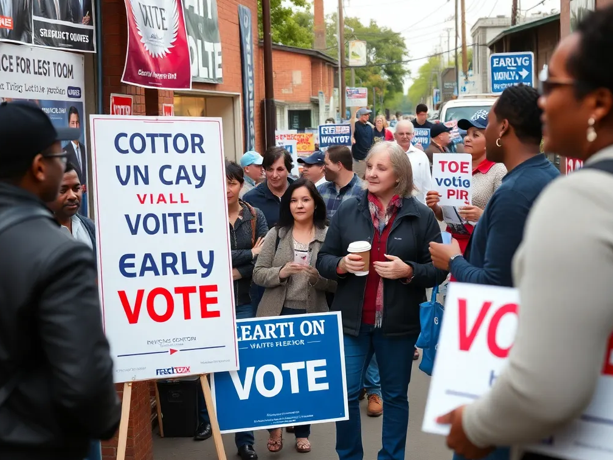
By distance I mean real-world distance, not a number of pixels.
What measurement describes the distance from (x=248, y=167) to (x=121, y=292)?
15.0ft

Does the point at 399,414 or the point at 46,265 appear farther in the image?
the point at 399,414

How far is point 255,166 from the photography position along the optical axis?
9124mm

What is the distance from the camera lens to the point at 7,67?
567 centimetres

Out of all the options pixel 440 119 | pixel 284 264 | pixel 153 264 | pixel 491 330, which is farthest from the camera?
pixel 440 119

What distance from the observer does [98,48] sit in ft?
21.5

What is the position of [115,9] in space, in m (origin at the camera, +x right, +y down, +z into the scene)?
(-1.60, -1.85, 6.59)

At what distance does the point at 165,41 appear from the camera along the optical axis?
7533mm

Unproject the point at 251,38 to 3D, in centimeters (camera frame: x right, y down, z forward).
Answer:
(-119, -413, 1699)

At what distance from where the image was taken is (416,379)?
7905 millimetres

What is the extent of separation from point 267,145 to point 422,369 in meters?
12.2

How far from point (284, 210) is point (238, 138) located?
9.95 metres

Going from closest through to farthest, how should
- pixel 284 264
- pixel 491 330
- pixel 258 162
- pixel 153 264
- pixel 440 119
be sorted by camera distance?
pixel 491 330 → pixel 153 264 → pixel 284 264 → pixel 258 162 → pixel 440 119

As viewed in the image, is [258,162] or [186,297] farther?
[258,162]

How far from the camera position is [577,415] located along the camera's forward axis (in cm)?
172

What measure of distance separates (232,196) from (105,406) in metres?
4.09

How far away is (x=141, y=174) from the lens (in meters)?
4.74

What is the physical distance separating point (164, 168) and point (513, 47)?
33.2 meters

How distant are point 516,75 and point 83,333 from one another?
14.0 m

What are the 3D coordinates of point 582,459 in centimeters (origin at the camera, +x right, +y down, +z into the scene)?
(63, 52, 180)

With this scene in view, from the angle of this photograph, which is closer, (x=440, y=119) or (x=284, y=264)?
(x=284, y=264)

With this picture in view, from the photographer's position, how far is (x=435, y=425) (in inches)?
80.9

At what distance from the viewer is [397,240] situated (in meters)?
5.16
